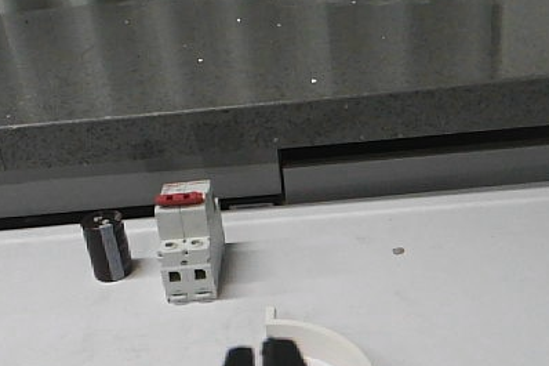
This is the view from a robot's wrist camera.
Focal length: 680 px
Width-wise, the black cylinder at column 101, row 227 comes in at 29 millimetres.
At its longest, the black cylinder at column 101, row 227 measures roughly 52 millimetres.
